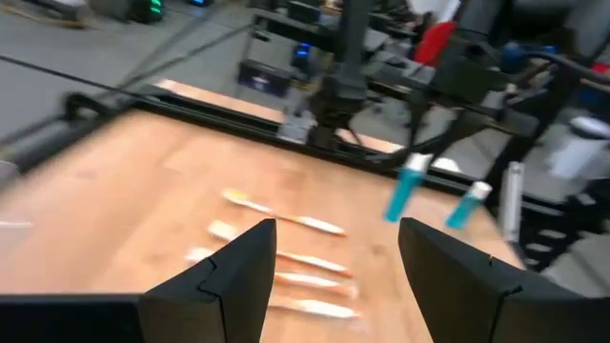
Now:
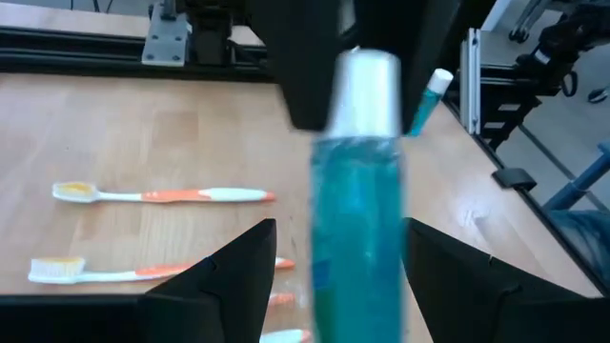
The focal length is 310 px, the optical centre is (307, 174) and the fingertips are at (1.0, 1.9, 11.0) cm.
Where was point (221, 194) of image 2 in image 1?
[312, 222]
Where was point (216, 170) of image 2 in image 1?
[312, 208]
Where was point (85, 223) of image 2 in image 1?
[236, 213]
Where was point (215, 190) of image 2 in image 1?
[310, 219]
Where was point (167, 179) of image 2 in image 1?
[283, 205]
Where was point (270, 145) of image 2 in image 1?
[349, 205]
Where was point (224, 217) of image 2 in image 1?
[312, 236]
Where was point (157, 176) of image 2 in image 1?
[278, 202]
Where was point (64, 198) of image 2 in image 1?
[228, 198]
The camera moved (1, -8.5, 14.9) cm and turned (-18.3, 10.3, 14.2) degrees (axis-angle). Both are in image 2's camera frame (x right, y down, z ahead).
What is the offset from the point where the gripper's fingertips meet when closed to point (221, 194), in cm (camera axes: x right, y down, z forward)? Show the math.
Same point in image 1: (312, 222)
Lens distortion: small
With the camera's turn undone = (312, 222) rotated by (18.3, -10.3, -14.2) degrees = (255, 127)
Parallax in y = 127 − 194 = -67 px
Pixels from centre = 127 − 174 = -47 px
Depth = (focal length × move down − pixels from centre × move ahead) / parallax = (310 × (-8.5) − (-47) × 14.9) / (-67) = (-2635 − (-700.3)) / (-67) = -1934.7 / (-67) = 28.9 cm
Right of the camera = (x − centre x) × depth / focal length = (221 − 307) × 28.9 / 310 = -8.0 cm
Down from the camera = (y − centre y) × depth / focal length = (194 − 174) × 28.9 / 310 = 1.9 cm
Offset = (right, down, depth) − fingertips = (-8.0, 1.9, 28.9) − (1.0, 1.9, 11.0) = (-9.0, 0.0, 17.9) cm
Between the fingers? no
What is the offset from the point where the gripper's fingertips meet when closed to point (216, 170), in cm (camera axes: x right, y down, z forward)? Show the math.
Same point in image 1: (312, 208)
Lens distortion: small
With the camera's turn undone = (312, 208) rotated by (18.3, -10.3, -14.2) degrees = (251, 113)
Parallax in y = 113 − 170 = -57 px
Pixels from centre = 113 − 174 = -61 px
Depth = (focal length × move down − pixels from centre × move ahead) / parallax = (310 × (-8.5) − (-61) × 14.9) / (-57) = (-2635 − (-908.9)) / (-57) = -1726.1 / (-57) = 30.3 cm
Right of the camera = (x − centre x) × depth / focal length = (216 − 307) × 30.3 / 310 = -8.9 cm
Down from the camera = (y − centre y) × depth / focal length = (170 − 174) × 30.3 / 310 = -0.4 cm
Offset = (right, down, depth) − fingertips = (-8.9, -0.4, 30.3) − (1.0, 1.9, 11.0) = (-9.9, -2.3, 19.3) cm
Between the fingers? no
